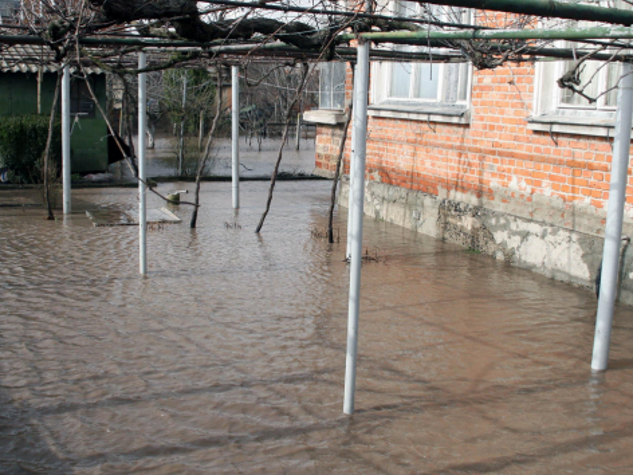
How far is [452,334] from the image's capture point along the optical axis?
619cm

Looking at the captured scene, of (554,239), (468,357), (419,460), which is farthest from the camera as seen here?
(554,239)

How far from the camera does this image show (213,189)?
1598 cm

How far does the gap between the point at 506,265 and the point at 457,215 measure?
131 centimetres

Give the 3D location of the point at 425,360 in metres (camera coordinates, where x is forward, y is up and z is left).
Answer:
(5.55, -0.89, -0.79)

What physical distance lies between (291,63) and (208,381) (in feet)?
13.9

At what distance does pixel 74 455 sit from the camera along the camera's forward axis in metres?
3.96

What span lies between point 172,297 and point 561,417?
385cm

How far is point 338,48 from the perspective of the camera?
6352mm

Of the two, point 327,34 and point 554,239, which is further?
point 554,239

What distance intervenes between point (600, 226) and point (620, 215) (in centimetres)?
265

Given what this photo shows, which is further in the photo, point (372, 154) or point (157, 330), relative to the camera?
point (372, 154)

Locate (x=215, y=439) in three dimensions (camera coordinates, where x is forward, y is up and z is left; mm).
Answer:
(4178, -1102, 553)

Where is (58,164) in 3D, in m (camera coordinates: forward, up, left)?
(15.73, 1.50, 5.30)

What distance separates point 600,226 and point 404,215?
3909 millimetres

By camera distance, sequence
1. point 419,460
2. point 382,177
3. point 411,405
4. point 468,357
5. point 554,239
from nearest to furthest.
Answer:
point 419,460
point 411,405
point 468,357
point 554,239
point 382,177

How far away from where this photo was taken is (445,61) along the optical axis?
285 inches

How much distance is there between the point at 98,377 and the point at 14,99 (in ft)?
45.3

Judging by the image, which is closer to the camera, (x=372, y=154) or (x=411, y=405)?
(x=411, y=405)

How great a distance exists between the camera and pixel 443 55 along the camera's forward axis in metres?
6.97

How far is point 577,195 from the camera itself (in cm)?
804

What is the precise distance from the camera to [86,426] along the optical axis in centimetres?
432

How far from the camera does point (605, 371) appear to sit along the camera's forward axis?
5396 millimetres
